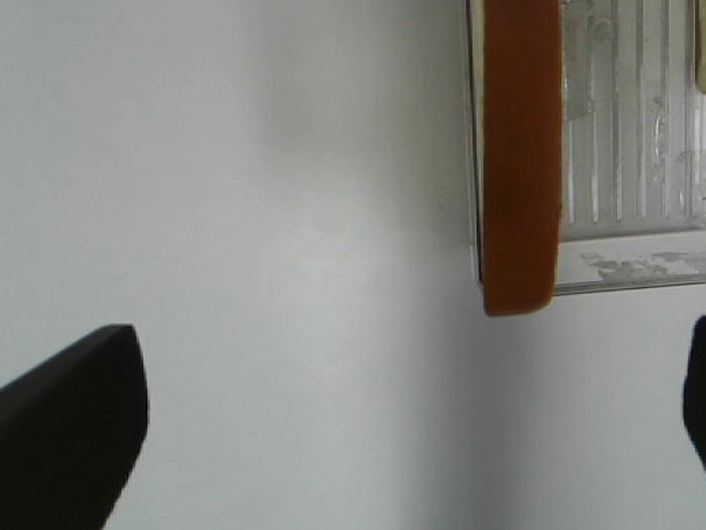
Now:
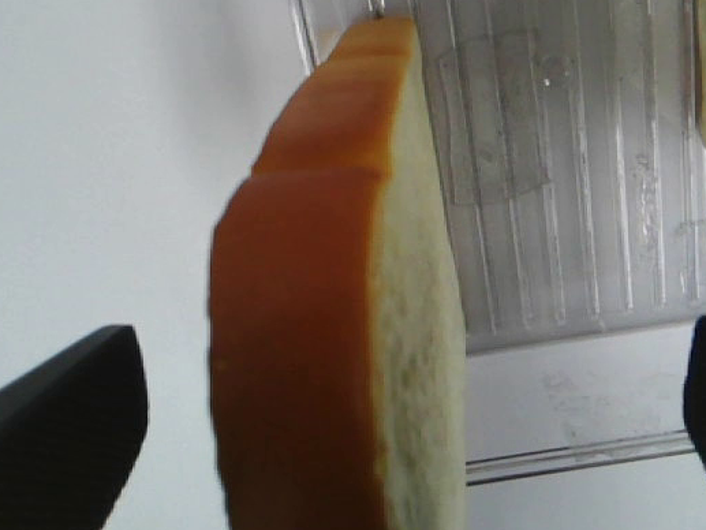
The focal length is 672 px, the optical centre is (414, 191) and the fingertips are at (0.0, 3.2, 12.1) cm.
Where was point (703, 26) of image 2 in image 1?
[703, 4]
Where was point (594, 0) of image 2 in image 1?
out of view
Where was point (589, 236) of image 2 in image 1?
[617, 156]
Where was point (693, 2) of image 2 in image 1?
out of view
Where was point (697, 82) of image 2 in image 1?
[696, 46]
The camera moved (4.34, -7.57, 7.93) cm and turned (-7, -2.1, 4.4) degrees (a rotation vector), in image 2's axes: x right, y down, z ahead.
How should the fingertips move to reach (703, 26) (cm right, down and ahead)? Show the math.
In image 1: (703, 4)
Lens distortion: small
With the camera's turn undone = (703, 4) rotated by (7, 2.1, -4.4) degrees = (727, -117)
Disparity in y = -117 − 26 = -143 px
Pixels from centre = -117 − 191 = -308 px
Depth = (focal length × move down − pixels from centre × move ahead) / disparity = (672 × (-7.57) − (-308) × 7.93) / (-143) = (-5087.04 − (-2442.44)) / (-143) = -2644.6 / (-143) = 18.5 cm
Right of the camera = (x − centre x) × depth / focal length = (703 − 414) × 18.5 / 672 = 8.0 cm
Down from the camera = (y − centre y) × depth / focal length = (26 − 191) × 18.5 / 672 = -4.5 cm
From the fingertips = (right, down, depth) − fingertips = (8.0, -4.5, 18.5) − (0.0, 3.2, 12.1) = (8.0, -7.7, 6.4) cm
Between the fingers? no
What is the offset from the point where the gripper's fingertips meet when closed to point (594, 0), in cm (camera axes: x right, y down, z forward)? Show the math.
In image 1: out of view, so can't triangulate
Depth ≈ 19.8 cm
Right of the camera = (x − centre x) × depth / focal length = (594 − 414) × 19.8 / 672 = 5.3 cm
Down from the camera = (y − centre y) × depth / focal length = (0 − 191) × 19.8 / 672 = -5.6 cm
From the fingertips = (right, down, depth) − fingertips = (5.3, -5.6, 19.8) − (0.0, 3.2, 12.1) = (5.3, -8.8, 7.7) cm
Between the fingers? no
